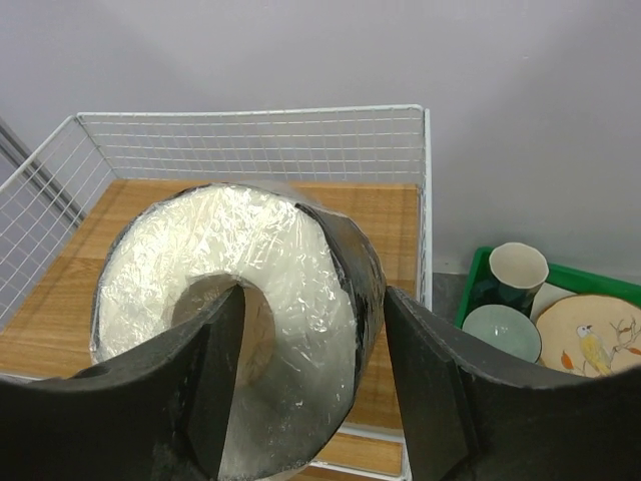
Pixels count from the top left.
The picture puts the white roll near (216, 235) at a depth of 128 millimeters.
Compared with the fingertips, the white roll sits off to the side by 31 millimeters to the left.
